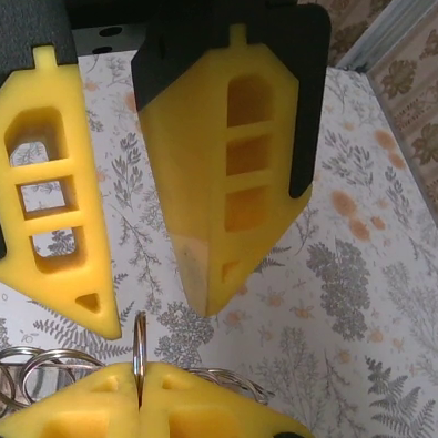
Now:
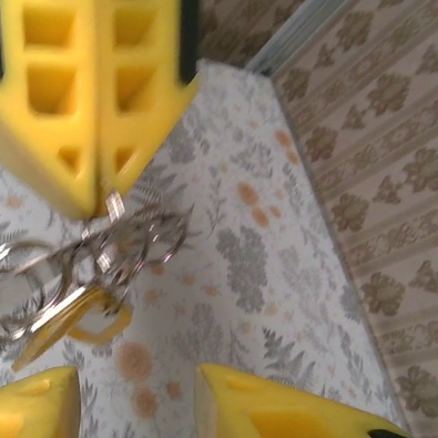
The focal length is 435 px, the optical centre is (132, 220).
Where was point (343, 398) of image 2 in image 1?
out of view
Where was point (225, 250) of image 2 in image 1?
[318, 267]
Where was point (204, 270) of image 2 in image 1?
[294, 289]
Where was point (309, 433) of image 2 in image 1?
on the gripper
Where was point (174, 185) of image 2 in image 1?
hidden
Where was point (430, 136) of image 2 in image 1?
out of view
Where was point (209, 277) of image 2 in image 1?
[299, 298]
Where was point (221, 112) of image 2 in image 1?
hidden
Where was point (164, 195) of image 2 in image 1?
hidden
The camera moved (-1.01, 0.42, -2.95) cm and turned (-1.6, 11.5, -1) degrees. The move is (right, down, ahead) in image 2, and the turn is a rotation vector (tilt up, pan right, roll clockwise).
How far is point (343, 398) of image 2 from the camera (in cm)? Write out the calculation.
In image 1: out of view, so can't triangulate
Depth by eye ~ 55.9 cm
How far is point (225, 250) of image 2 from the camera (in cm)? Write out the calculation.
In image 1: (318, 267)
Lens distortion: small
With the camera's turn undone = (318, 267) rotated by (1.6, -11.5, 1) degrees = (221, 255)
Disparity in y = 255 - 250 = 5 px, too small to triangulate
Depth by eye ~ 58.4 cm
